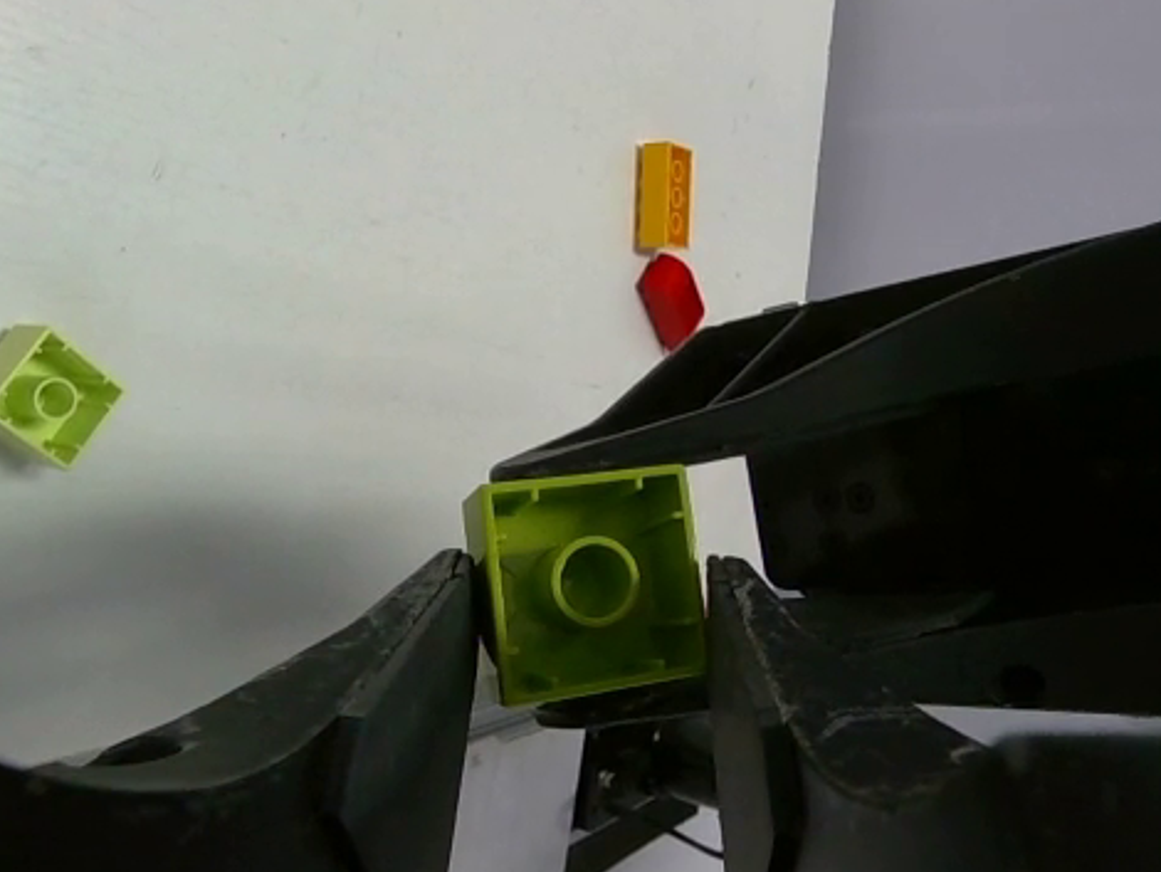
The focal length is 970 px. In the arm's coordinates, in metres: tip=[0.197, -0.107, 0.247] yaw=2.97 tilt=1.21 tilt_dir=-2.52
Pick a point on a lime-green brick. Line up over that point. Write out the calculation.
Lime-green brick: pixel (586, 569)
Where the gripper would land: (591, 577)
Error right in the picture ~ -0.001 m
Error up in the picture ~ 0.002 m
Picture right, in the arm's axes = (cos(yaw), sin(yaw)) = (cos(2.97), sin(2.97)) = (-0.985, 0.171)
Picture up, in the arm's axes = (-sin(yaw), cos(yaw)) = (-0.171, -0.985)
Move = error right * picture right + error up * picture up = -0.001 * (-0.985, 0.171) + 0.002 * (-0.171, -0.985) = (0.001, -0.002) m
Goal = tip + move = (0.197, -0.107) + (0.001, -0.002) = (0.198, -0.109) m
Distance to move = sqrt(0.001**2 + (-0.002)**2) = 0.002 m
Lined up before moving (within 0.02 m)? 0.002 < 0.02, so yes
